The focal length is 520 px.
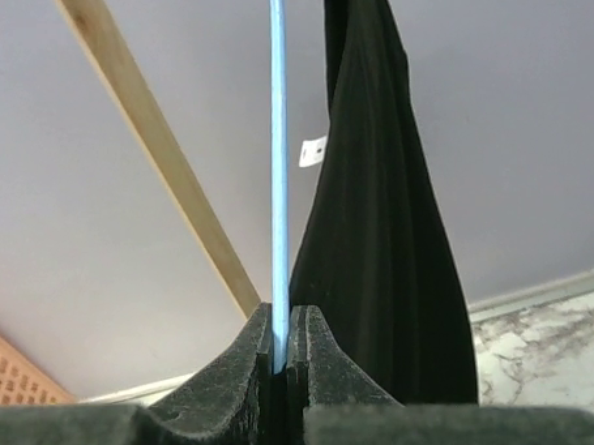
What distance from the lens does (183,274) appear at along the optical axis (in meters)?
0.62

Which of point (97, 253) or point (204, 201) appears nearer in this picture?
point (204, 201)

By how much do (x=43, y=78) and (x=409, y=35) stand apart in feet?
1.05

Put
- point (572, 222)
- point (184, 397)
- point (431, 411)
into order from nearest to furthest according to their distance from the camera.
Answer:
point (431, 411) < point (184, 397) < point (572, 222)

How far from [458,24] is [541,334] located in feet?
1.33

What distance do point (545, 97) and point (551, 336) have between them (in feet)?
1.00

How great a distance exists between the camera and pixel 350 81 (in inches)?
8.75

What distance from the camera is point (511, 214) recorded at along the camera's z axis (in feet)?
2.01

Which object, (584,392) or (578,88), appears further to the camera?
(584,392)

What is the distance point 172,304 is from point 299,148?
0.892ft

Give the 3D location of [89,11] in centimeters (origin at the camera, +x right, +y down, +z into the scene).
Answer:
(-11.7, -12.0, 29.9)

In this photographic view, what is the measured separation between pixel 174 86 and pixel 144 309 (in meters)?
0.31

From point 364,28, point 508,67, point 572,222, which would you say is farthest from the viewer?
point 572,222

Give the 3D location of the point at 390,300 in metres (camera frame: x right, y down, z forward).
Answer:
(0.038, 0.032, 0.205)

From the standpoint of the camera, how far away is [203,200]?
0.42m

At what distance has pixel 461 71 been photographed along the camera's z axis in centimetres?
48.7

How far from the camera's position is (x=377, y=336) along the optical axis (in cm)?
19.5

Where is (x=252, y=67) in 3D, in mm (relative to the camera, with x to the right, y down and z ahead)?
(-39, -137, 465)

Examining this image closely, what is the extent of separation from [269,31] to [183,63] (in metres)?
0.08

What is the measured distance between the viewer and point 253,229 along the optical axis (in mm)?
585

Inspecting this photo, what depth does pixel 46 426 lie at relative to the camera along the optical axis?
1.31 inches

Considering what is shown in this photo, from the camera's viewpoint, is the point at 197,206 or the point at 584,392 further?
the point at 584,392

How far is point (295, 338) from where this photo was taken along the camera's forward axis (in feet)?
0.37
